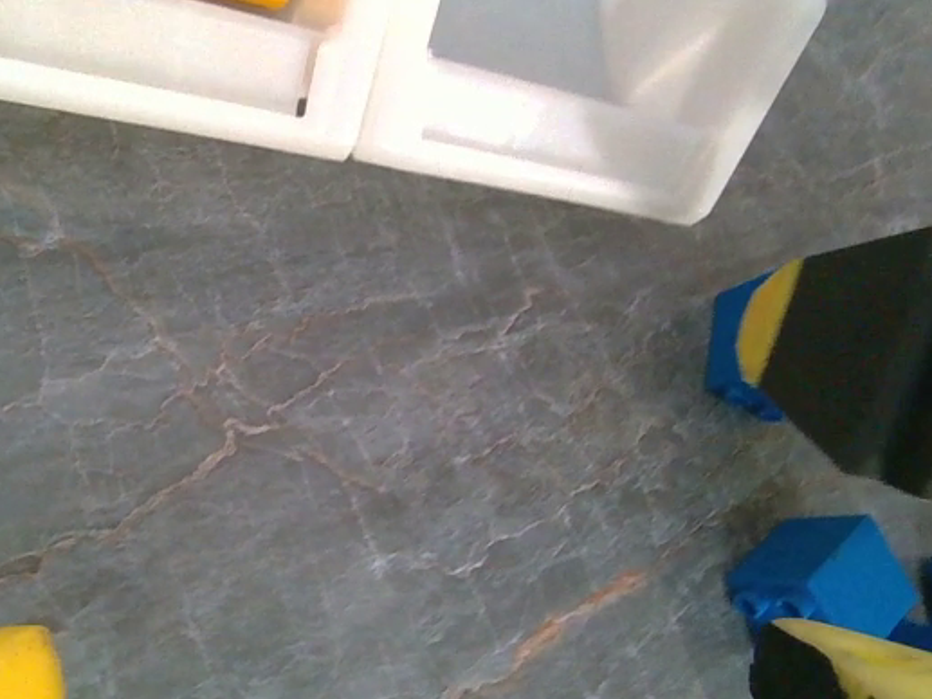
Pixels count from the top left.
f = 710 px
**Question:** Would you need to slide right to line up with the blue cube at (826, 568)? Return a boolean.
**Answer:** true

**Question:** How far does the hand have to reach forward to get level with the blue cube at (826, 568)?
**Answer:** 10.3 centimetres

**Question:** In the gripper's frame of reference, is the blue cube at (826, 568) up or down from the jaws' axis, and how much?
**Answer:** 6.8 centimetres down

